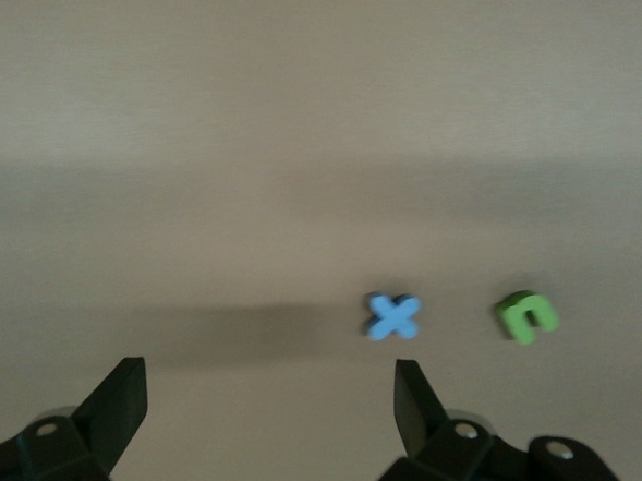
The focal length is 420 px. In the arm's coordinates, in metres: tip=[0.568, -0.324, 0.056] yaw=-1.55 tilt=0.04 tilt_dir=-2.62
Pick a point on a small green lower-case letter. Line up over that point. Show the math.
Small green lower-case letter: at (524, 311)
Going straight down, the gripper lands at: (274, 325)
Offset right in the picture: about 0.130 m
Offset up in the picture: about 0.006 m
Picture right, in the arm's axes = (cos(yaw), sin(yaw)) = (cos(-1.55), sin(-1.55)) = (0.021, -1.000)
Picture up, in the arm's axes = (-sin(yaw), cos(yaw)) = (1.000, 0.021)
Move = offset right * picture right + offset up * picture up = 0.130 * (0.021, -1.000) + 0.006 * (1.000, 0.021) = (0.009, -0.130) m
New position = tip + move = (0.568, -0.324) + (0.009, -0.130) = (0.577, -0.454) m
Distance to move = sqrt(0.009^2 + (-0.130)^2) = 0.130 m
Lined up before moving (within 0.02 m)? 0.130 >= 0.02, so no
